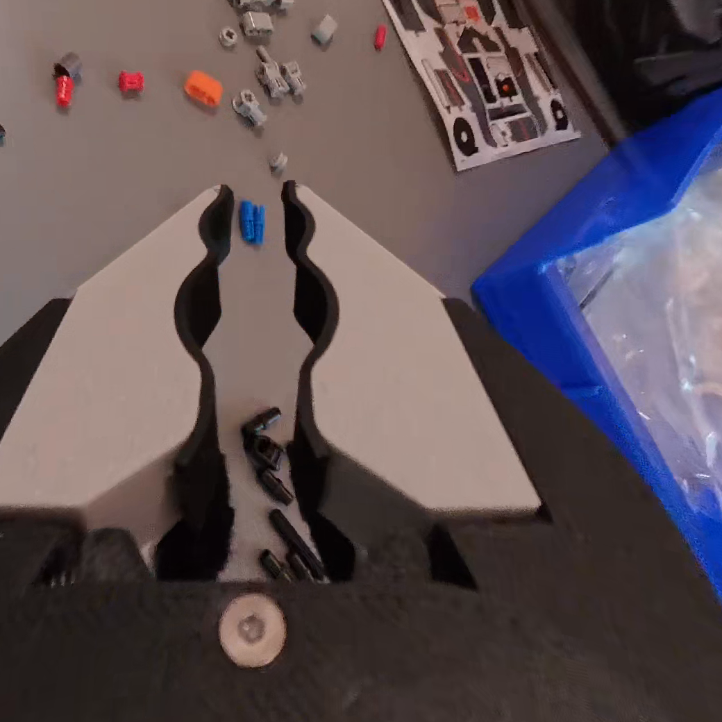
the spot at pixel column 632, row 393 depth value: 30 cm
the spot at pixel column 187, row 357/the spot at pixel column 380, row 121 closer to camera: the spot at pixel column 187, row 357
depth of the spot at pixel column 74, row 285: 17 cm
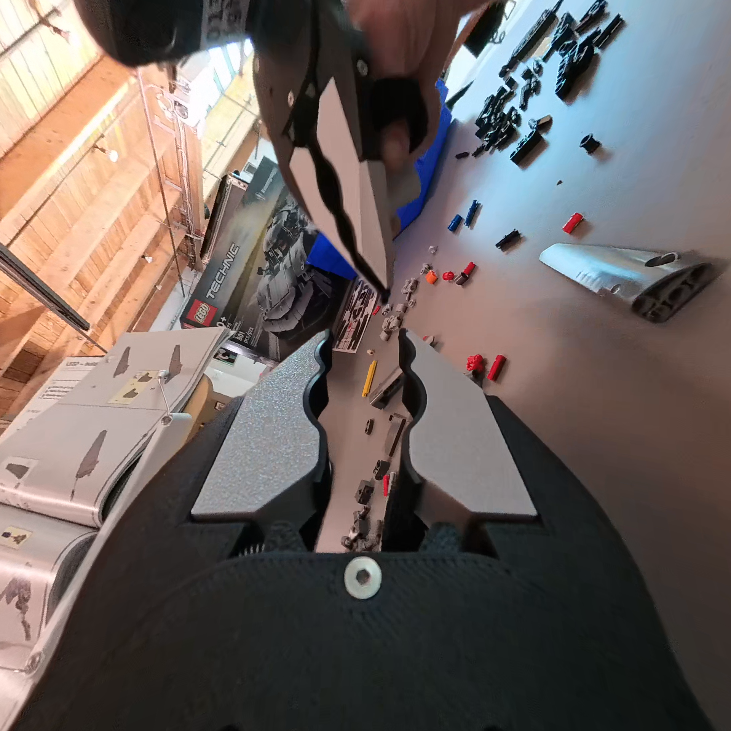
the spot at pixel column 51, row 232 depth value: 362 cm
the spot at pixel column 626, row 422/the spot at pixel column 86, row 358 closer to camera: the spot at pixel column 626, row 422
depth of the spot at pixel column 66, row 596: 24 cm
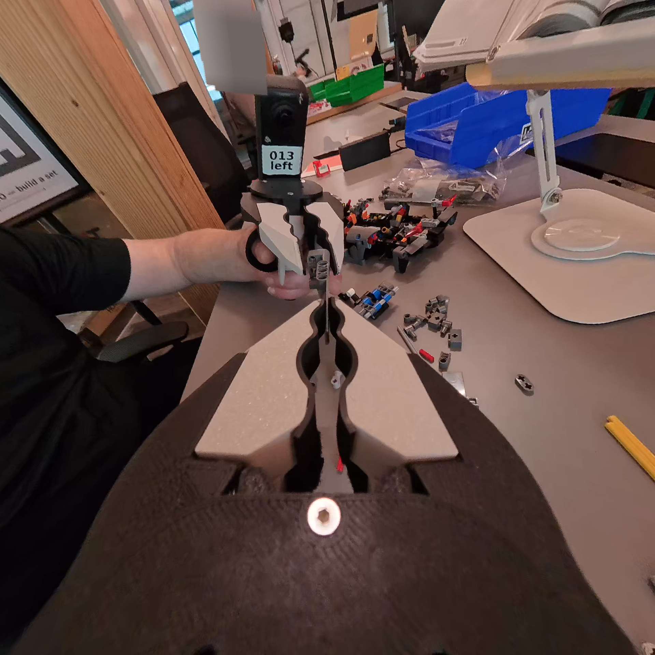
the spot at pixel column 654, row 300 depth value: 23 cm
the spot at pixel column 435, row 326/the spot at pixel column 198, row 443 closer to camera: the spot at pixel column 198, row 443
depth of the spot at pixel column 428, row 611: 4 cm
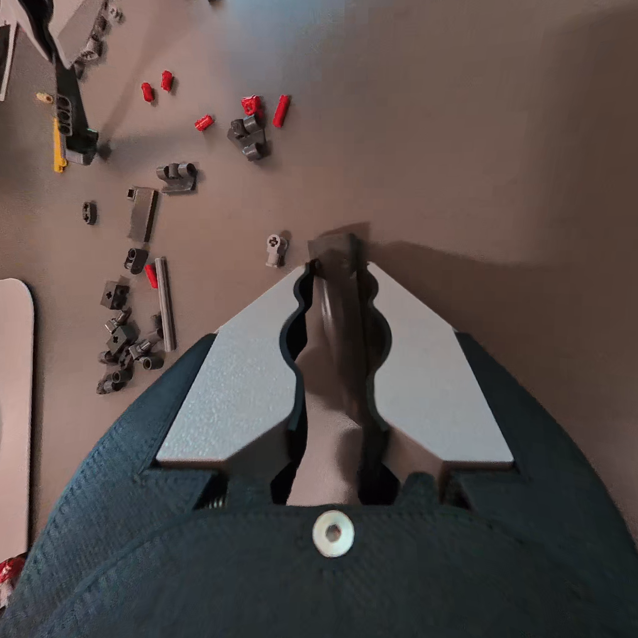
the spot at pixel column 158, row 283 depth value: 20 cm
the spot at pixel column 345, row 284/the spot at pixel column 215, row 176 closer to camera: the spot at pixel column 345, row 284
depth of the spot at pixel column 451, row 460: 6 cm
